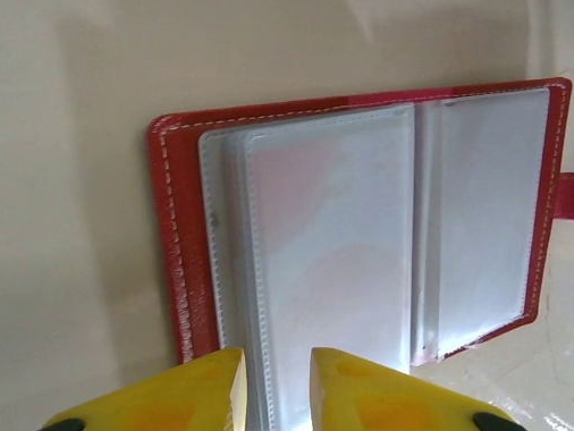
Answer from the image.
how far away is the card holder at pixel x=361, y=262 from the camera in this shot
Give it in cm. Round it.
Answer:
The depth is 13 cm.
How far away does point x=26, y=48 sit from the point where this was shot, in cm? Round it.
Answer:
Maybe 9 cm.
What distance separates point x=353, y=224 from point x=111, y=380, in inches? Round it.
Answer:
~3 in
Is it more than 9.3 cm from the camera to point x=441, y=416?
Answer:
no
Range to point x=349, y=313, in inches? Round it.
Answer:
I'd say 5 in.
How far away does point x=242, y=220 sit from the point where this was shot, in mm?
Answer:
109 mm or so.
